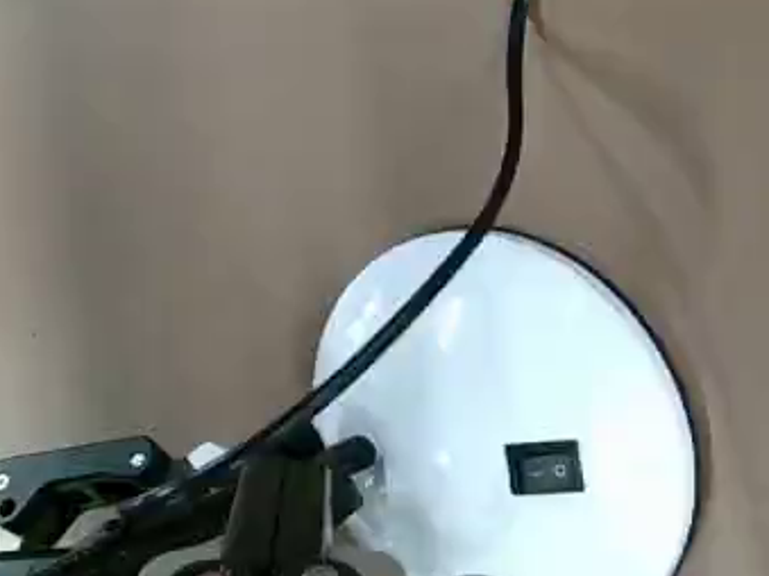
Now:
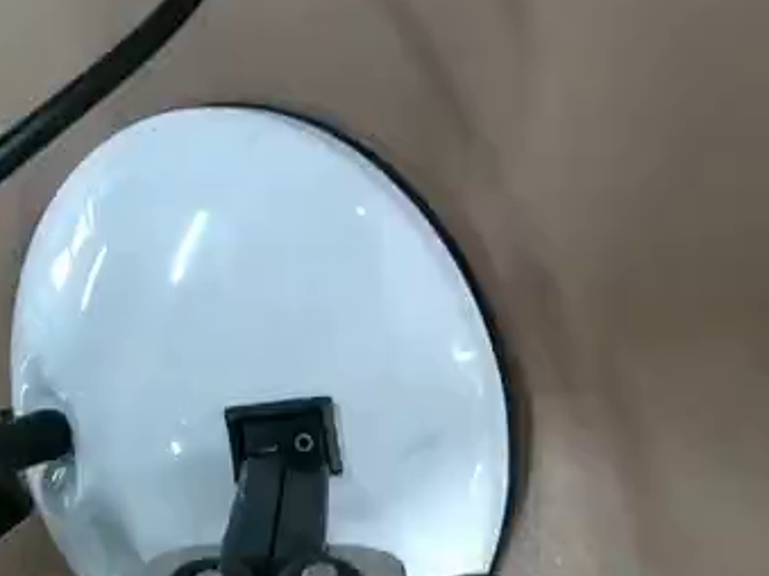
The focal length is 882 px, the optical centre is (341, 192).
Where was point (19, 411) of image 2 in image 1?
[335, 435]
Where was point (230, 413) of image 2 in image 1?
[509, 448]
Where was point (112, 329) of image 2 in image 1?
[408, 383]
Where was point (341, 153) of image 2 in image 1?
[580, 274]
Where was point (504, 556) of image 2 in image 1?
[694, 551]
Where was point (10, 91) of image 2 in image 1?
[312, 202]
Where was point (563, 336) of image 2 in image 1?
[739, 407]
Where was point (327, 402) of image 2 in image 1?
[575, 443]
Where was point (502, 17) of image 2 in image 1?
[698, 192]
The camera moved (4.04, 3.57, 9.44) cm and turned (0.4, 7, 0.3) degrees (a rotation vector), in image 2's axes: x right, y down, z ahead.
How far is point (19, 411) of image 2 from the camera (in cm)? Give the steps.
In image 1: (335, 435)
Lens distortion: small
Corrected for the turn = (335, 435) rotated by (-0.4, -7, -0.3) degrees = (228, 444)
Parallax in x = 228 − 19 = 209 px
Pixels from centre = 228 − 341 = -113 px
Depth = (focal length × move right − pixels from centre × move ahead) / parallax = (882 × 4.04 − (-113) × 9.44) / 209 = (3563.28 − (-1066.72)) / 209 = 4630 / 209 = 22.2 cm
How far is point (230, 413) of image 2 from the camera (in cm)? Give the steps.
In image 1: (509, 448)
Lens distortion: small
Corrected for the turn = (509, 448) rotated by (-0.4, -7, -0.3) degrees = (401, 450)
Parallax in x = 401 − 230 = 171 px
Pixels from centre = 401 − 341 = 60 px
Depth = (focal length × move right − pixels from centre × move ahead) / parallax = (882 × 4.04 − 60 × 9.44) / 171 = (3563.28 − 566.4) / 171 = 2996.88 / 171 = 17.5 cm
